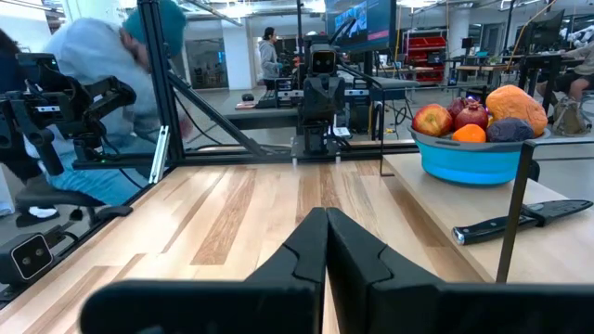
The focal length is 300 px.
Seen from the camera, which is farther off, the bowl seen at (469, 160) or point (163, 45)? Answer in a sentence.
When the bowl seen at (469, 160) and point (163, 45) are compared by camera distance, the farther is point (163, 45).
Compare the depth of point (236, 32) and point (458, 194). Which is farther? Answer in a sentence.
Of point (236, 32) and point (458, 194), the one with the larger depth is point (236, 32).
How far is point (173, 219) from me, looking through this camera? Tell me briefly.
Looking through the camera, point (173, 219) is about 51 centimetres away.
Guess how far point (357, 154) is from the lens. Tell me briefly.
The distance from the camera to point (357, 154) is 75 centimetres.
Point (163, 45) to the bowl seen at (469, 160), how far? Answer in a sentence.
Going straight from point (163, 45) to the bowl seen at (469, 160) covers 66 centimetres.
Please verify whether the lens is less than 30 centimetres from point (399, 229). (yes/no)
No
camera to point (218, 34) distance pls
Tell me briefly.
The depth at point (218, 34) is 388 centimetres.
